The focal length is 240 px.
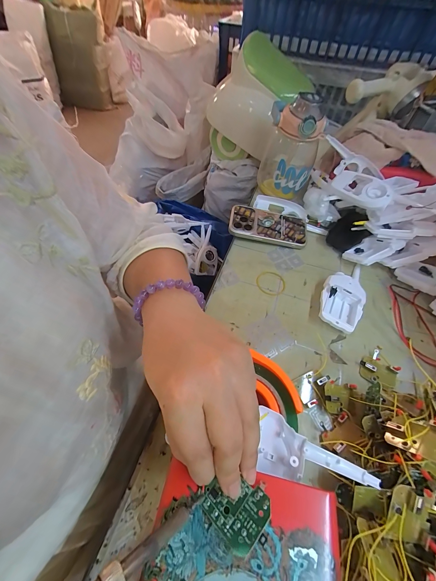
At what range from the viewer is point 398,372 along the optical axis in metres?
0.306

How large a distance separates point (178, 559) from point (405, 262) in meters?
0.471

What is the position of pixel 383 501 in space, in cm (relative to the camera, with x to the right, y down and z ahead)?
(13.5, 17.2, 19.2)

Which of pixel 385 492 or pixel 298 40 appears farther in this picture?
pixel 298 40

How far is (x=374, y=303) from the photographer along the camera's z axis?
383mm

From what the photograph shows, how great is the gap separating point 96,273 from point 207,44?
172.4cm

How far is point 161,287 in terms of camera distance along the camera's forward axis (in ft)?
0.671

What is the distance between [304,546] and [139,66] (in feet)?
5.607

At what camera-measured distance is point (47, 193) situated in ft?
0.580

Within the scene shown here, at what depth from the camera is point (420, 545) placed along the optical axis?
18.1cm

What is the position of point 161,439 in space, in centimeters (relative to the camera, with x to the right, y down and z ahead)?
(-5.9, 15.9, 25.0)

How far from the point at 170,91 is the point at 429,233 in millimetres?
1348

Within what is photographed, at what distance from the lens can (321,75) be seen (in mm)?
732

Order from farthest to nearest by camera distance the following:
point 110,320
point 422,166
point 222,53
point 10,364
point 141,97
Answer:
point 222,53 > point 141,97 > point 422,166 > point 110,320 > point 10,364

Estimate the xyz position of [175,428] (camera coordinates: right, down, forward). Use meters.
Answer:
(-0.025, 0.079, 0.135)

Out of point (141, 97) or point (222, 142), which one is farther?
point (141, 97)

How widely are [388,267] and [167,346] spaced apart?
16.66 inches

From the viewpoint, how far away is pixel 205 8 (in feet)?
5.913

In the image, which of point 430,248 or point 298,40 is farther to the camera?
point 298,40

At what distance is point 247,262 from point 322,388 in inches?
8.90

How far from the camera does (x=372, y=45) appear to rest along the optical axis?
0.656 m

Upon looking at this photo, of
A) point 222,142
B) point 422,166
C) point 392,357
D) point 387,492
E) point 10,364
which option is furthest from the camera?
point 222,142

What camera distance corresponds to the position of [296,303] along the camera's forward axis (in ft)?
1.221
